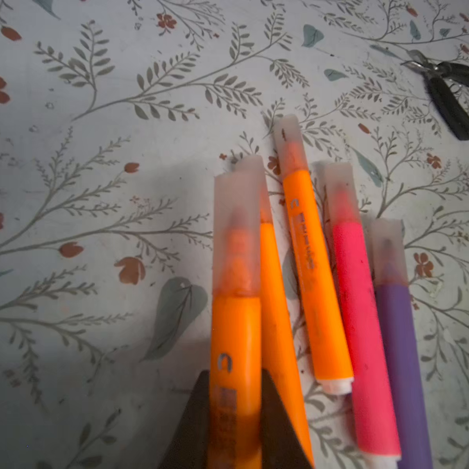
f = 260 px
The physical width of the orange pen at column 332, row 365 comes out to 0.6 in.
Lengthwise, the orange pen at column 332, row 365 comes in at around 5.2 in.
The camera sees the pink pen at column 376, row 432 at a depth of 4.1 in.
